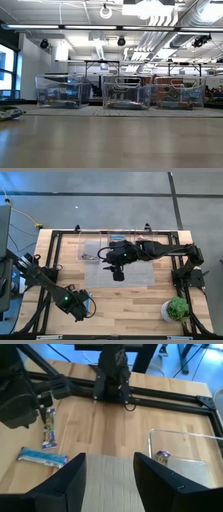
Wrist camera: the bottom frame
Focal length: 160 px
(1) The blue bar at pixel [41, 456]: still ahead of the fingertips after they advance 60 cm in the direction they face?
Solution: nope
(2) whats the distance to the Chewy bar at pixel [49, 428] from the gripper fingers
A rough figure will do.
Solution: 39 cm
